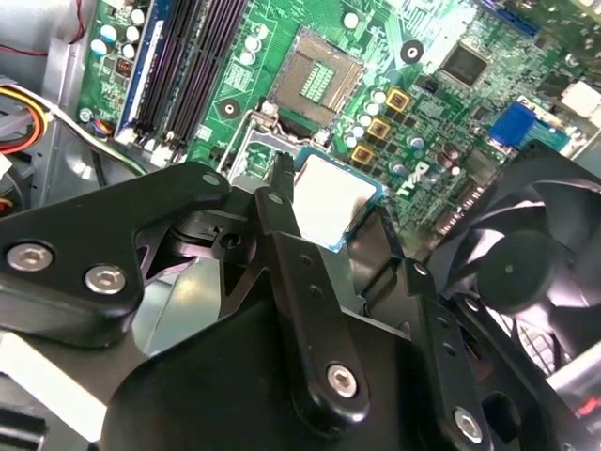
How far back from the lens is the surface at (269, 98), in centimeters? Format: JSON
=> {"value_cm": 21.2}
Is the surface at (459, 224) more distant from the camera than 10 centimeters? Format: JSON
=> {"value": true}
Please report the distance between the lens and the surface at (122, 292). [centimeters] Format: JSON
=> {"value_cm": 6.4}
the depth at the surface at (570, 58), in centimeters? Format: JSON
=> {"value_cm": 19.8}
